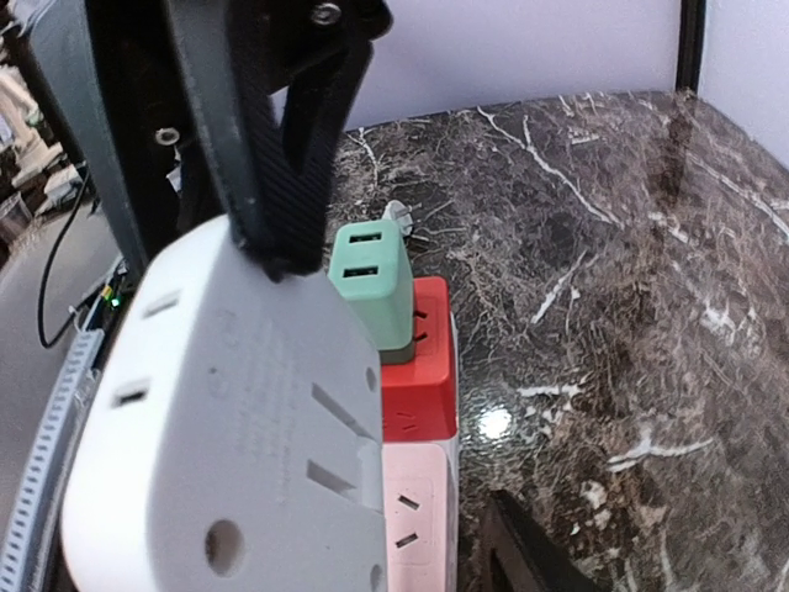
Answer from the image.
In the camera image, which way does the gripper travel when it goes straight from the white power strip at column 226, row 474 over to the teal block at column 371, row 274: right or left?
Right.
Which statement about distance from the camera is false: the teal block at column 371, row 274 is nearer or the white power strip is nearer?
The teal block is nearer.
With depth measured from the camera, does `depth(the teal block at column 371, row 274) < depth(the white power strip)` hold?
No.
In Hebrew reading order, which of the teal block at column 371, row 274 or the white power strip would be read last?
The white power strip.
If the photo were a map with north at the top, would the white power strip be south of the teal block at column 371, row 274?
Yes.
